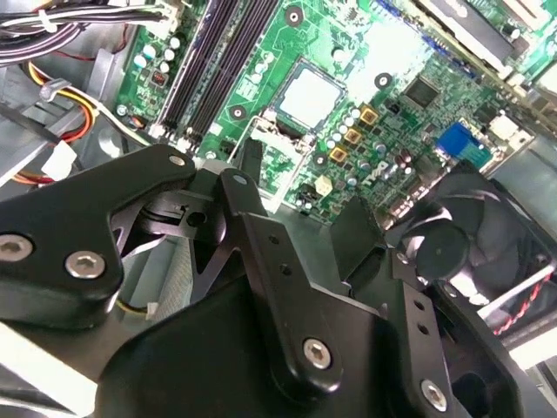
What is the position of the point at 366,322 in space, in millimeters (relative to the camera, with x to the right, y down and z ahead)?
(23, 29, 88)

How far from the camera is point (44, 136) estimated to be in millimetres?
195

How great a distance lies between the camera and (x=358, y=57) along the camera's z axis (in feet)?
0.763

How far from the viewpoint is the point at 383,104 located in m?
0.251

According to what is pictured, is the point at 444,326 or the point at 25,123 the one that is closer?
the point at 444,326

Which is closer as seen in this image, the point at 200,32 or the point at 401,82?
the point at 200,32

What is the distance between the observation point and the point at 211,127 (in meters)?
0.263

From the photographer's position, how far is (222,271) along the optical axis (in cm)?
9.5

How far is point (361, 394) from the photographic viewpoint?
0.068 metres

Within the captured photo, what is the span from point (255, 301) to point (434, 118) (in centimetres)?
23.8

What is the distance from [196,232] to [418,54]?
0.669ft

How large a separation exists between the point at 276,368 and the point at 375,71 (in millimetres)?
225

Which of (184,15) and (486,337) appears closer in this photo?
(486,337)

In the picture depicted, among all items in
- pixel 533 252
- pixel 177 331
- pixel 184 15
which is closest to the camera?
pixel 177 331

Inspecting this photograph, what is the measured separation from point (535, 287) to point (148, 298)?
26.8 cm

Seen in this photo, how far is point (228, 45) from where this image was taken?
0.734 feet

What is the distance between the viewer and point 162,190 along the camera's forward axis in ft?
0.310

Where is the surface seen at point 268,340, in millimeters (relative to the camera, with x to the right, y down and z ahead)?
(-2, 26, 66)

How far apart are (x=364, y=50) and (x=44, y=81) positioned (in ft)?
0.683

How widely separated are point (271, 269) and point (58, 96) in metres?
0.236

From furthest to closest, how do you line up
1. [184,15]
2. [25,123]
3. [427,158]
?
[427,158] > [184,15] > [25,123]

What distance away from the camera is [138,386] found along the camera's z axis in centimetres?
5.1

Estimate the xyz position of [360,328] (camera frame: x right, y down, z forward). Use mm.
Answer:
(20, 30, 84)
